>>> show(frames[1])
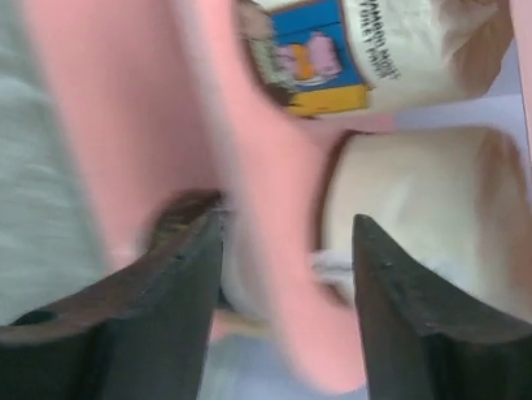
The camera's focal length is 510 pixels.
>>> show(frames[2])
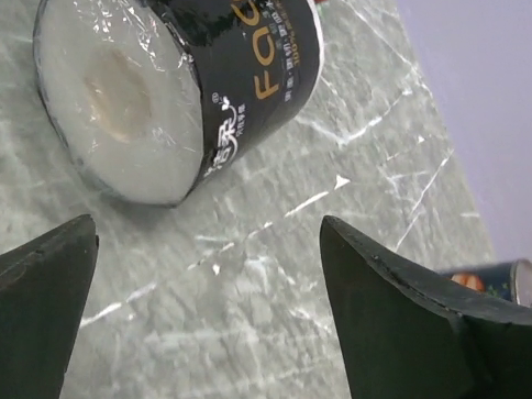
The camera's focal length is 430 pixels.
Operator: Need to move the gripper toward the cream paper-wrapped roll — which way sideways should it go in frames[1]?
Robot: right
